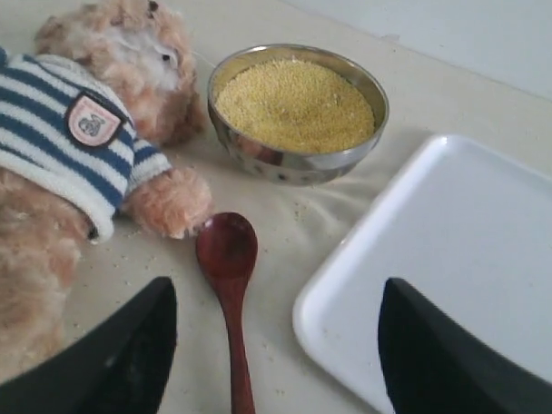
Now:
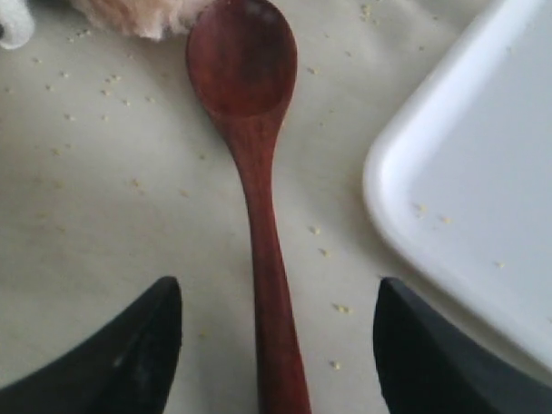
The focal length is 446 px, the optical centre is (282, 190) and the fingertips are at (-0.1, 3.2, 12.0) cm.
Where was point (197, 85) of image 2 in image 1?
[201, 263]
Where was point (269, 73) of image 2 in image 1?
[241, 255]
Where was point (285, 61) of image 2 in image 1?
[251, 248]
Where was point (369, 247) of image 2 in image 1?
[296, 355]
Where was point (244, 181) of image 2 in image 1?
[226, 317]
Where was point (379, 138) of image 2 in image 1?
[303, 289]
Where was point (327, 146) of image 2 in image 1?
[274, 295]
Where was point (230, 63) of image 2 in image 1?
[220, 250]
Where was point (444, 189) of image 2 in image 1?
[340, 319]
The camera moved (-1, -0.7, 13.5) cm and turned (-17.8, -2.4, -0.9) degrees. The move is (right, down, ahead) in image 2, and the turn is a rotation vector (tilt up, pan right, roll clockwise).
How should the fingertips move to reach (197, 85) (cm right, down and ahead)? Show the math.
In image 1: (201, 263)
Lens distortion: small
Corrected for the turn = (201, 263) rotated by (17.8, 2.4, 0.9) degrees = (220, 122)
Shift in y = 122 − 85 = 37 px
Pixels from centre = 122 − 190 = -68 px
Depth = (focal length × move down − pixels from centre × move ahead) ÷ shift = (446 × (-0.7) − (-68) × 13.5) ÷ 37 = (-312.2 − (-918)) ÷ 37 = 605.8 ÷ 37 = 16.4 cm
Right of the camera = (x − centre x) × depth ÷ focal length = (197 − 282) × 16.4 ÷ 446 = -3.1 cm
Down from the camera = (y − centre y) × depth ÷ focal length = (85 − 190) × 16.4 ÷ 446 = -3.9 cm
From the fingertips = (right, down, depth) − fingertips = (-3.1, -3.9, 16.4) − (-0.1, 3.2, 12.0) = (-3.0, -7.1, 4.4) cm
Would closing now pinch that exact spot? no
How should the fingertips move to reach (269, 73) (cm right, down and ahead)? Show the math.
In image 1: (241, 255)
Lens distortion: small
Corrected for the turn = (241, 255) rotated by (17.8, 2.4, 0.9) degrees = (260, 115)
Shift in y = 115 − 73 = 42 px
Pixels from centre = 115 − 190 = -75 px
Depth = (focal length × move down − pixels from centre × move ahead) ÷ shift = (446 × (-0.7) − (-75) × 13.5) ÷ 42 = (-312.2 − (-1012.5)) ÷ 42 = 700.3 ÷ 42 = 16.7 cm
Right of the camera = (x − centre x) × depth ÷ focal length = (269 − 282) × 16.7 ÷ 446 = -0.5 cm
Down from the camera = (y − centre y) × depth ÷ focal length = (73 − 190) × 16.7 ÷ 446 = -4.4 cm
From the fingertips = (right, down, depth) − fingertips = (-0.5, -4.4, 16.7) − (-0.1, 3.2, 12.0) = (-0.4, -7.6, 4.7) cm
Would closing now pinch that exact spot? no
